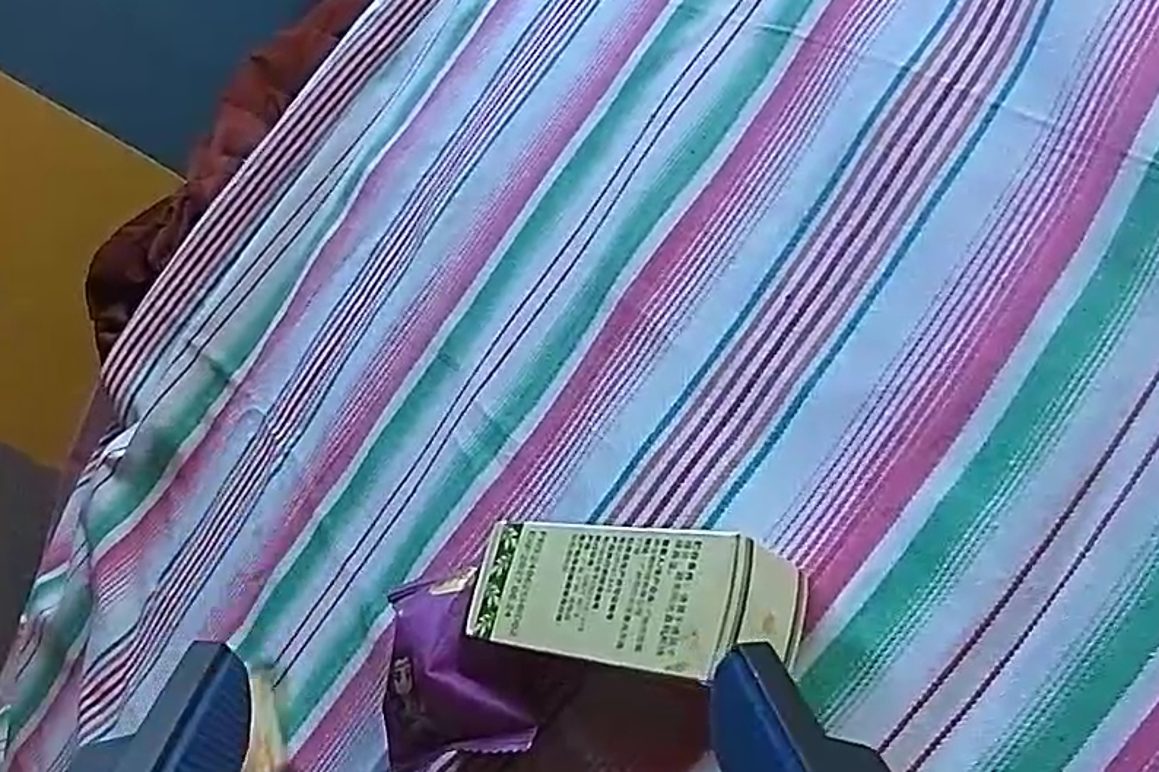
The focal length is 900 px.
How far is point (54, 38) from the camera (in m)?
0.784
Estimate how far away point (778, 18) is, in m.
0.252
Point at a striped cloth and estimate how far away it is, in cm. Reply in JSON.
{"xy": [964, 121], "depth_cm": 19.3}
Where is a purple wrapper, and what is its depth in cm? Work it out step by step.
Pixel: (453, 695)
Edge pixels: (387, 677), (552, 677)
Size in pixels = 552 - 387 = 165 px
Physical size ≈ 4.2 cm
Distance = focal length * physical size / size in pixels = 900 * 4.2 / 165 = 22.9 cm
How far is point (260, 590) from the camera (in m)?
0.344
